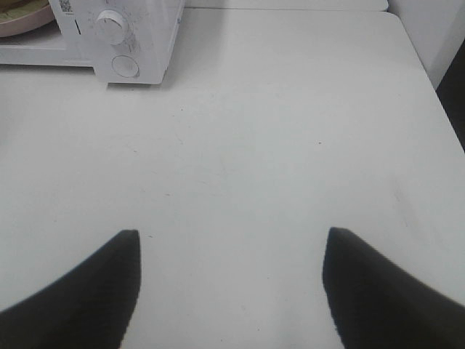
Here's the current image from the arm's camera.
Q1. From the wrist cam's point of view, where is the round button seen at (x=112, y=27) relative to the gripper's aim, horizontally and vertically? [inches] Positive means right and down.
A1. [-5.3, -2.6]

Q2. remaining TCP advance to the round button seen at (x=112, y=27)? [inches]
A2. 14.4

